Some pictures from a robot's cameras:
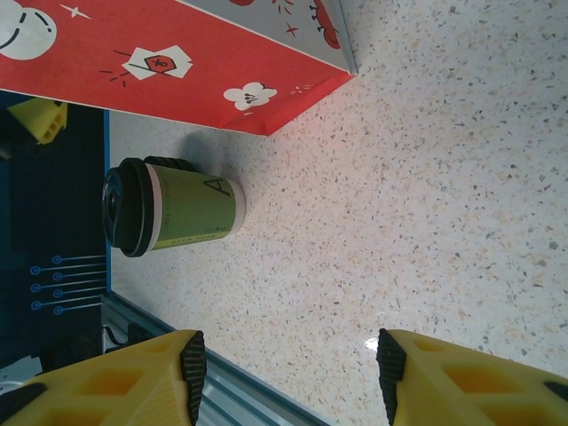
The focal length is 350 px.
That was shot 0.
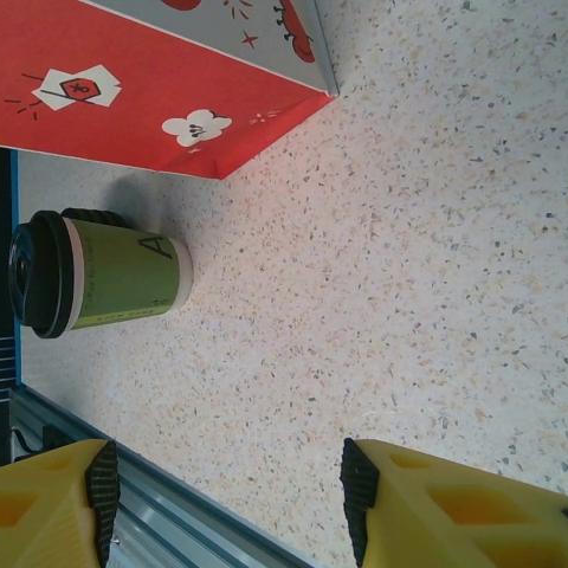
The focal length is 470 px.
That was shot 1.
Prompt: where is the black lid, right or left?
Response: left

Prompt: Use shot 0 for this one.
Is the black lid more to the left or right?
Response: left

